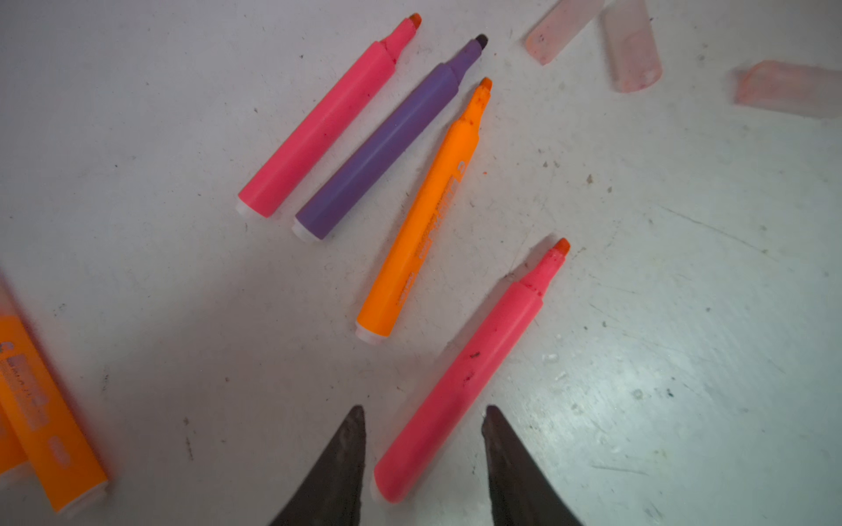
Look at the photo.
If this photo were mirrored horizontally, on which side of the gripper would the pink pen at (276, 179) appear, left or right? right
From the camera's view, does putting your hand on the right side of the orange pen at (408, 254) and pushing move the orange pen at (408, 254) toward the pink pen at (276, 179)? yes
